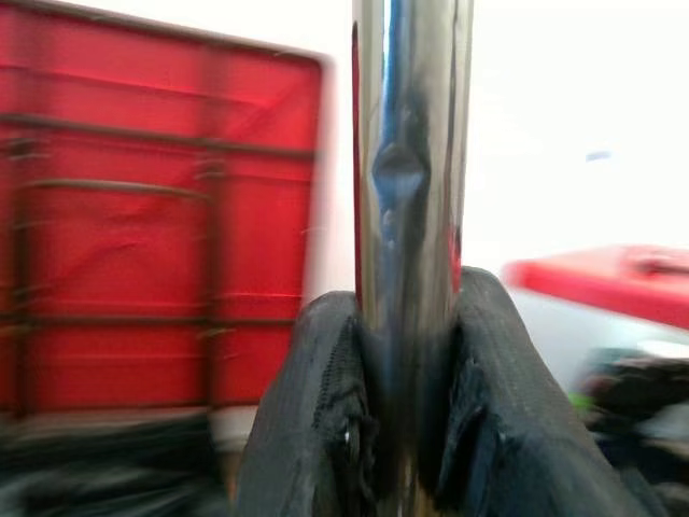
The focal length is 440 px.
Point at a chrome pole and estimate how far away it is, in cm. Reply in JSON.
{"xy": [412, 45], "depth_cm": 6.1}
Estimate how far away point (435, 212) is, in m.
0.065
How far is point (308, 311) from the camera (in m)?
0.088
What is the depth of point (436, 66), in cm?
6.1
